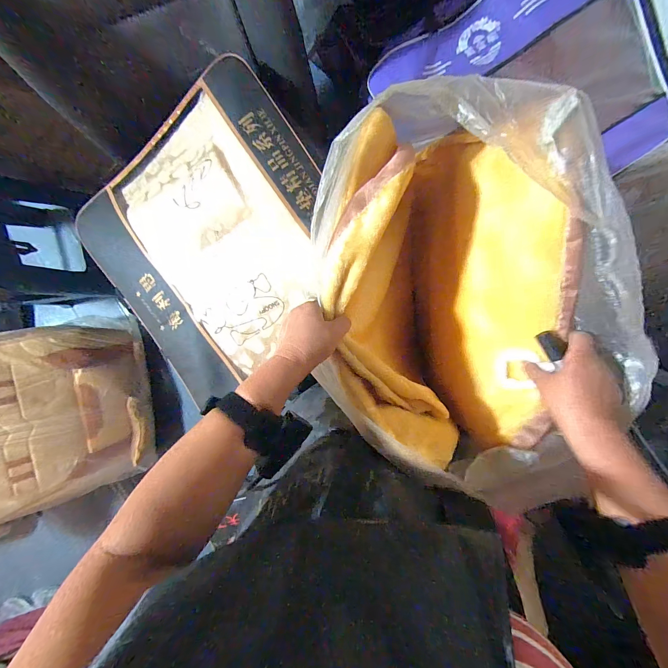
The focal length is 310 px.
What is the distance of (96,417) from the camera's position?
0.997m

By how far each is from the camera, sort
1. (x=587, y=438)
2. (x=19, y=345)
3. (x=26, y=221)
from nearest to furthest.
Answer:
(x=587, y=438) → (x=19, y=345) → (x=26, y=221)

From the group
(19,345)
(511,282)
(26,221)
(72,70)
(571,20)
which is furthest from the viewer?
(26,221)

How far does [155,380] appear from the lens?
115.2 cm

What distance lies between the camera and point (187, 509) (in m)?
0.237

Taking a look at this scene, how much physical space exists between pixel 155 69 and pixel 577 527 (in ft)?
3.197

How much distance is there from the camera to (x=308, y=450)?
14.60 inches

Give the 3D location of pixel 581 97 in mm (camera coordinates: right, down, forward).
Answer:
(248, -237, 308)

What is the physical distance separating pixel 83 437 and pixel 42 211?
31.73 inches

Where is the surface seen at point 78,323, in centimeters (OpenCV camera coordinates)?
(-81.4, -3.2, 98.1)

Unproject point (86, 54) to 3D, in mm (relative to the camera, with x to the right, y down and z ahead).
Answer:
(-440, -498, 547)

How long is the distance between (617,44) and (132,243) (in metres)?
1.213

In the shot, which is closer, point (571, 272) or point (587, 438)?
point (587, 438)

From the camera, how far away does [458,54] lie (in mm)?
749

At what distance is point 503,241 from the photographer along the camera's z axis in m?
0.392

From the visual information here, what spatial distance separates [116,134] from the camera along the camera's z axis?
625mm

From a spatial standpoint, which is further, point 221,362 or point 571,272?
point 221,362

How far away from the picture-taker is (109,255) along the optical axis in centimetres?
69.1

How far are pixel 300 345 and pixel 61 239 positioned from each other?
1.342 metres

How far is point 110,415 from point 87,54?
37.62 inches

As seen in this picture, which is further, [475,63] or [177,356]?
[475,63]

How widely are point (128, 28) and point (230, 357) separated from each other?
2.070 feet

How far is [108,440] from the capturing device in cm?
102.7
